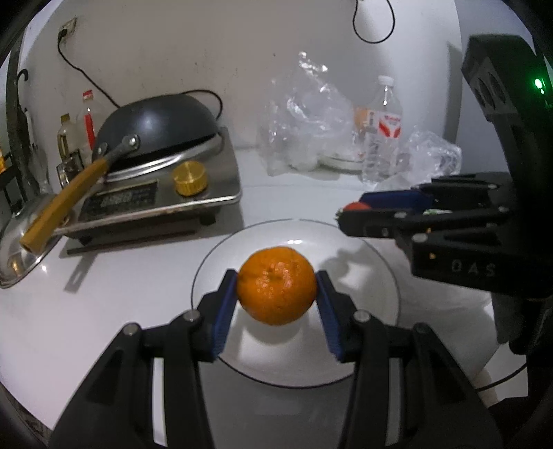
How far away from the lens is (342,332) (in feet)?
0.23

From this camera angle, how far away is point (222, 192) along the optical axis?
228mm

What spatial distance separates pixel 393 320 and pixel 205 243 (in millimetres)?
224

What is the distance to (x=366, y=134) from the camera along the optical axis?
14.04 inches

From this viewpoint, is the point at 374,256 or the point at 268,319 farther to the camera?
the point at 374,256

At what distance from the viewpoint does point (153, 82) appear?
0.44 metres

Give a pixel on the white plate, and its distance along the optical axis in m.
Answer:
(377, 297), 0.166 m

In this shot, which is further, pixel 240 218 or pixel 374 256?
pixel 240 218

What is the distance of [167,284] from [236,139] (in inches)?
20.45

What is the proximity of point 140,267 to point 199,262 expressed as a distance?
80 mm

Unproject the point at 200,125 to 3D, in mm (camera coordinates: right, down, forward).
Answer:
(-143, -188, 359)

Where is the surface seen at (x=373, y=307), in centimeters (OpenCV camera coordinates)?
(8.7, 7.4, 16.2)

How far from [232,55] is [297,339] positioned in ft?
2.17

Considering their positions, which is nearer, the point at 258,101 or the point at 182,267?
the point at 182,267

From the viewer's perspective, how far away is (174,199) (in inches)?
8.57

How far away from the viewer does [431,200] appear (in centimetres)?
12.1

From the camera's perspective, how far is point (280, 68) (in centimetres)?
50.5

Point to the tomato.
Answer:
(357,207)

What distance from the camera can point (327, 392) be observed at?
0.12m
